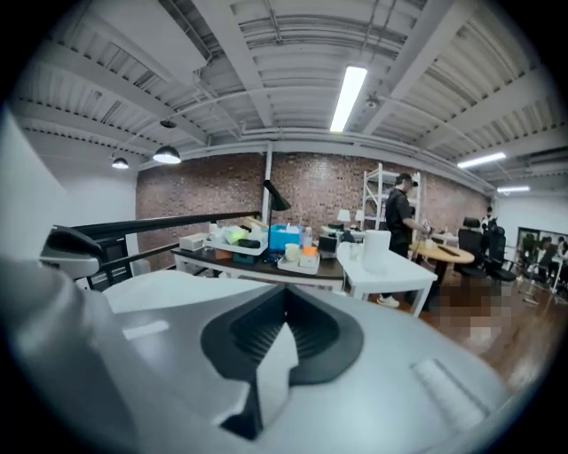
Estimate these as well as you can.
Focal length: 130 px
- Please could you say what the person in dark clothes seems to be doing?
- Standing at a table
- the depth at the point at column 183, row 181? No need to be exact.
- The depth is 3.2 m.
- Estimate the distance between the camera and the point at column 400, row 213. No need to be exact.
- It's 1.2 m away.
- How far is the white table at column 387, row 265 from where the picture was taken? No need to be exact.
- Approximately 0.7 m.
- What is the distance between the camera and the point at column 315, row 206? No need to be exact.
- It's about 2.8 m away.
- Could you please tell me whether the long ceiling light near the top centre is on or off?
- On
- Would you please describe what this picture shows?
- A fisheye view of a large room with a brick wall and exposed white ceiling beams, where a person in dark clothes stands near tables and black office chairs, with grey and black gripper parts in the foreground.
